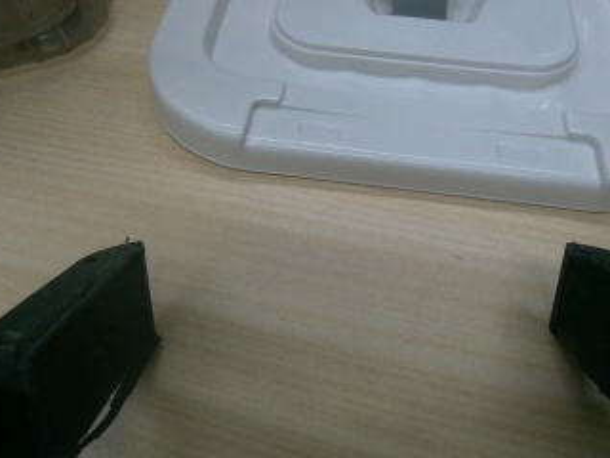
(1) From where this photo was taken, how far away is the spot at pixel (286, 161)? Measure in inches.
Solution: 4.3
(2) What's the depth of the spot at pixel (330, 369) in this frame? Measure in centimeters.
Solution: 9.0
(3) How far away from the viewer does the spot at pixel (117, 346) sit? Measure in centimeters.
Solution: 6.7
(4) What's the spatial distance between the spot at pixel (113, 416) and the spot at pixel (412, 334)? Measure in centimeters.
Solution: 6.6
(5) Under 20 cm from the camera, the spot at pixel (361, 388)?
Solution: yes
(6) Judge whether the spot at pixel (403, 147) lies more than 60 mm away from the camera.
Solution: yes
